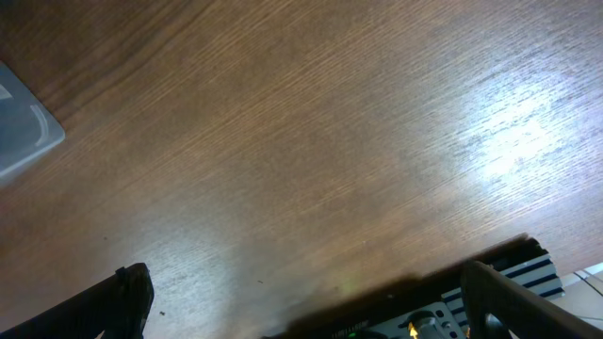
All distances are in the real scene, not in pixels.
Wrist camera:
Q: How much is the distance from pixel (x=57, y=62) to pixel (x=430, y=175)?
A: They're about 32.1 centimetres apart.
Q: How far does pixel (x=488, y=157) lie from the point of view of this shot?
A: 25.6 centimetres or so.
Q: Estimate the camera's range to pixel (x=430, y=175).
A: About 26.5 centimetres from the camera.
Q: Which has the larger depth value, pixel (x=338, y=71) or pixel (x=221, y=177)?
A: Pixel (x=221, y=177), I'd say.
